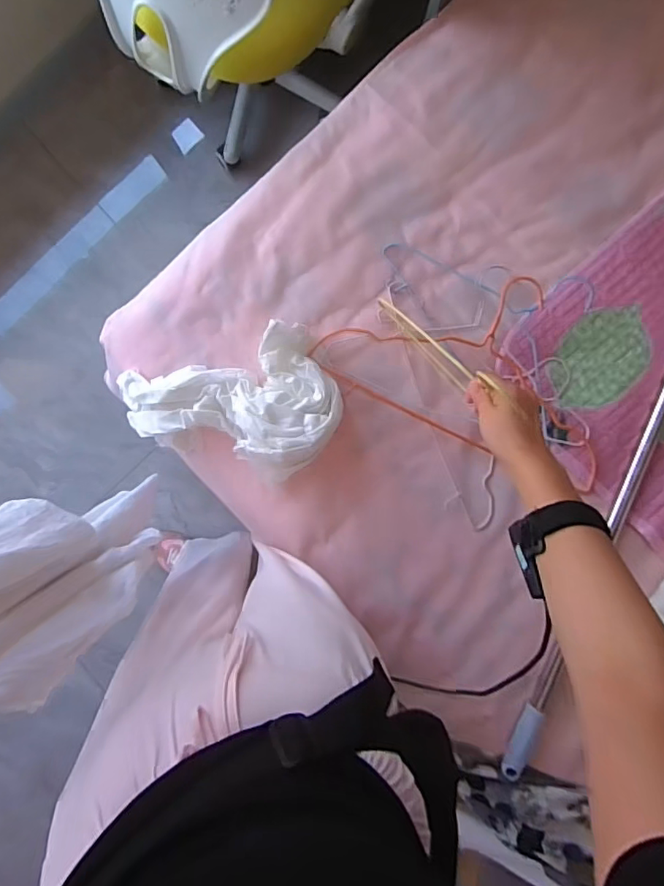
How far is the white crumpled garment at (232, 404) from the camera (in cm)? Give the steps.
Endpoints: (139, 435), (324, 371)
Physical size ≈ 28.9 cm
Size in pixels = √((324 − 139)² + (435 − 371)²) = 196 px
Focal length ≈ 530 px
Depth = focal length × physical size / size in pixels = 530 × 28.9 / 196 = 78.1 cm
